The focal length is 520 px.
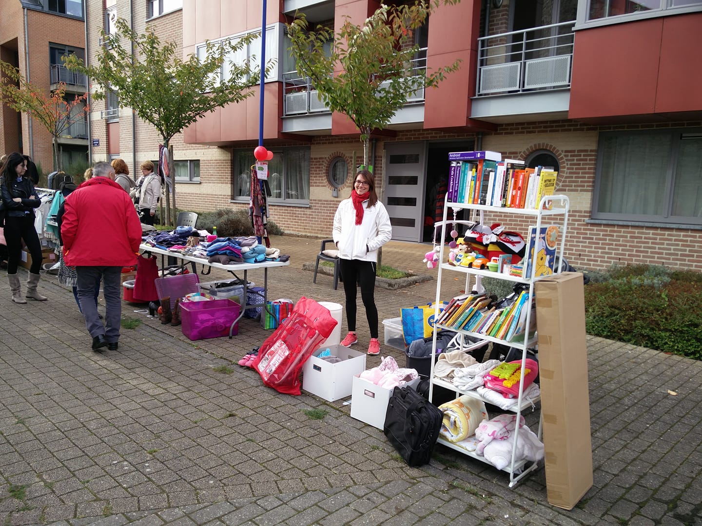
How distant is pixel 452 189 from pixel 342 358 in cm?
213

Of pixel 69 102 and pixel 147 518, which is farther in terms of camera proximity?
pixel 69 102

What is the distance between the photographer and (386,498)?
314 cm

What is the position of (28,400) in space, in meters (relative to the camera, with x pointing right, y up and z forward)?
(-2.66, -1.14, 4.31)

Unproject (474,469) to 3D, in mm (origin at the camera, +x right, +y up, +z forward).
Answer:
(835, -1398, 3529)

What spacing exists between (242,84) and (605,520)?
13.1 m

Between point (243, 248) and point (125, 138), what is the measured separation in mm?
19083

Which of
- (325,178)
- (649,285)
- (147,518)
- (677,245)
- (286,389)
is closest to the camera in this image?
(147,518)

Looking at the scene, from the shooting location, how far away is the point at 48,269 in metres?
9.68

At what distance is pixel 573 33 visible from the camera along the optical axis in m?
9.81

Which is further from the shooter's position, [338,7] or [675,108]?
[338,7]

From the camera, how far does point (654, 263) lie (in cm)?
943

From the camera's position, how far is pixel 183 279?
22.9 feet

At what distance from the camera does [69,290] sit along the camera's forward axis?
27.4ft

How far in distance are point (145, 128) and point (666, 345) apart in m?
20.4

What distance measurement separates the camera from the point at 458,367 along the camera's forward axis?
3834 mm

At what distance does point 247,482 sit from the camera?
324cm

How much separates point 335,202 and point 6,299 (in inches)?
348

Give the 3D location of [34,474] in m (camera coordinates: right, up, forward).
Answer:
(-1.96, -1.32, 3.25)

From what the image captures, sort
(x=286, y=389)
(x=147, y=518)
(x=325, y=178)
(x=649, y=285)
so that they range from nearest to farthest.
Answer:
(x=147, y=518), (x=286, y=389), (x=649, y=285), (x=325, y=178)

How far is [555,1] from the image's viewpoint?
10.7 meters

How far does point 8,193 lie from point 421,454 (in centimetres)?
649

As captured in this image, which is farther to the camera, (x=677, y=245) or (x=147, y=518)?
(x=677, y=245)
